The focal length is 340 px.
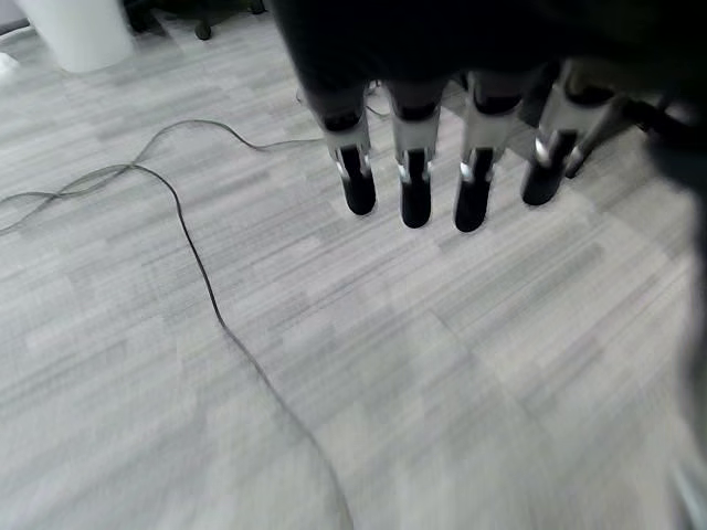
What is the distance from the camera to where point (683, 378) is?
0.334 meters

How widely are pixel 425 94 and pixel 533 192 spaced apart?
4.28 inches

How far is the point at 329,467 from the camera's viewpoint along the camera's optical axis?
28.4 cm

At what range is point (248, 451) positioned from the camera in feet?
0.954

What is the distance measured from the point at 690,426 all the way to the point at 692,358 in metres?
0.077

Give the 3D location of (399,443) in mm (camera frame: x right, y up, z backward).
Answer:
(32, -135, -296)

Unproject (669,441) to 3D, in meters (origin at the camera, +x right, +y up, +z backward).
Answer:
(0.264, -0.134, -0.296)

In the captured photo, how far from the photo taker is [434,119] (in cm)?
9.6

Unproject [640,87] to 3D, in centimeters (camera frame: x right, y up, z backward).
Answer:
(5.9, 4.2, -7.3)

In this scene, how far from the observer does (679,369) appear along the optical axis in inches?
13.44

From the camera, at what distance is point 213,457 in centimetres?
28.7

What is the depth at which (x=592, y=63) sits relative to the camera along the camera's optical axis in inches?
2.88

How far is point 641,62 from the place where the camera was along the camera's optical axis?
0.219 ft

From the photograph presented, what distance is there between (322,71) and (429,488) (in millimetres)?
298

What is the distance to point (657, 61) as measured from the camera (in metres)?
0.065
